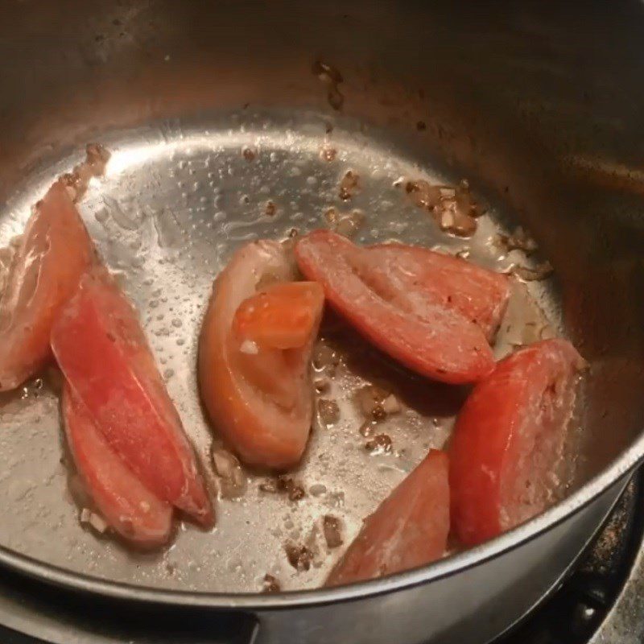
[INFO] distance from camera to the red tomato wedge at (126, 393): 29.0cm
